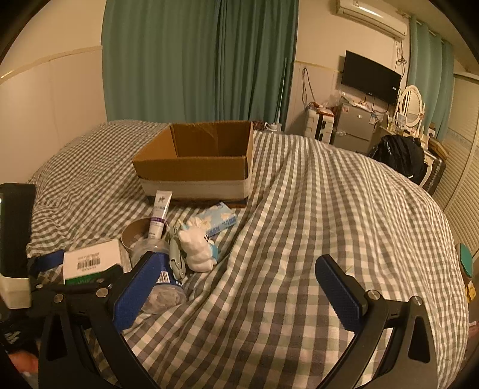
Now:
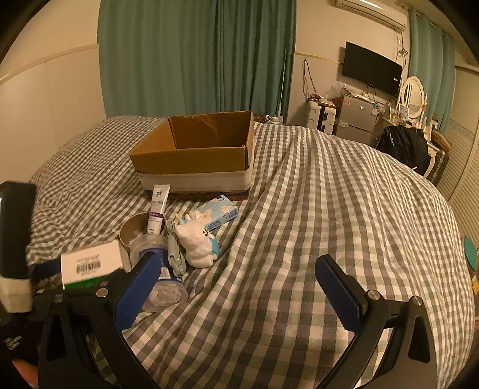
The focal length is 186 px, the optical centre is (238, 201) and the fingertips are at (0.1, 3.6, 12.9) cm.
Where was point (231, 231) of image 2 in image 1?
[230, 237]
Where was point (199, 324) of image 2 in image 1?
[199, 324]
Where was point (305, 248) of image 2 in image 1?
[300, 255]
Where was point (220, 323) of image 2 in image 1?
[220, 323]
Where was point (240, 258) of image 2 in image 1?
[238, 263]
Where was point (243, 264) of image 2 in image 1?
[241, 269]
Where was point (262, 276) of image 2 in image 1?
[259, 281]
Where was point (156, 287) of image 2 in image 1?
[155, 290]
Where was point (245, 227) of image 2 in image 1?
[243, 234]
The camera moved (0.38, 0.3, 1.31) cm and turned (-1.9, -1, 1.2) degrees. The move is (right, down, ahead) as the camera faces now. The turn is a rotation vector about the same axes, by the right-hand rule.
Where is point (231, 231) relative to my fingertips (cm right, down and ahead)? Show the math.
Match in image 1: (230, 237)
Lens distortion: small
Corrected for the turn = (230, 237) rotated by (1.9, 1, -1.2) degrees = (234, 231)
Shift in x = 234 - 231 = 3 px, too small to triangulate
Depth by eye ≈ 28.5 cm
Right of the camera = (x - centre x) × depth / focal length = (231 - 238) × 28.5 / 186 = -1.1 cm
Down from the camera = (y - centre y) × depth / focal length = (231 - 201) × 28.5 / 186 = 4.6 cm
Offset = (right, down, depth) - fingertips = (-1.1, 4.6, 28.5) - (0.1, 3.6, 12.9) = (-1.2, 1.0, 15.6) cm
Between the fingers? no
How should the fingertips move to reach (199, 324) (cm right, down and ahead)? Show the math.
Match in image 1: (199, 324)
Lens distortion: too large to triangulate
Depth by eye ≈ 14.6 cm
Right of the camera ≈ -3.7 cm
Down from the camera ≈ 11.7 cm
Offset = (right, down, depth) - fingertips = (-3.7, 11.7, 14.6) - (0.1, 3.6, 12.9) = (-3.8, 8.1, 1.7) cm
Between the fingers? no
